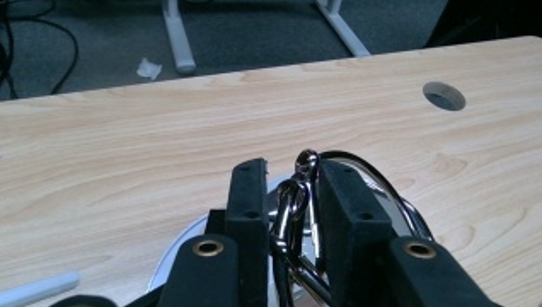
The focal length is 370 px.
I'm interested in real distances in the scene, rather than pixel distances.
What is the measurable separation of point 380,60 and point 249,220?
42.3cm

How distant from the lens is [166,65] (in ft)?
4.522

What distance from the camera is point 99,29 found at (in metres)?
1.448

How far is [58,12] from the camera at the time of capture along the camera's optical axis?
4.829 ft

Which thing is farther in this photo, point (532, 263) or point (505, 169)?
point (505, 169)

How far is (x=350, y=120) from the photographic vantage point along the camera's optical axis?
0.377 metres

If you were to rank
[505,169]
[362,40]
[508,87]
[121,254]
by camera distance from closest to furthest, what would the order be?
1. [121,254]
2. [505,169]
3. [508,87]
4. [362,40]

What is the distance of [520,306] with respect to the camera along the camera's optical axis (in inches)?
10.83

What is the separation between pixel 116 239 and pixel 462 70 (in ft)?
1.438

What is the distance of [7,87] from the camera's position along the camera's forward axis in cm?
117.5

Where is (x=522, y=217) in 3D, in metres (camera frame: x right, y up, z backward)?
(0.222, -0.057, -0.331)

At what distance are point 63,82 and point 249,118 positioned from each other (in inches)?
44.63

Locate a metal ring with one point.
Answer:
[290, 222]

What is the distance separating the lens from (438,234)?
1.000 feet

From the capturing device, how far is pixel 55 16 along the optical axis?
1458 mm

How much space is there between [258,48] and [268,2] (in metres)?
0.384

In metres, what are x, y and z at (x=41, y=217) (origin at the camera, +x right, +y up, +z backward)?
(-0.166, -0.046, -0.256)

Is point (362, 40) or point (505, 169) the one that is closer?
point (505, 169)
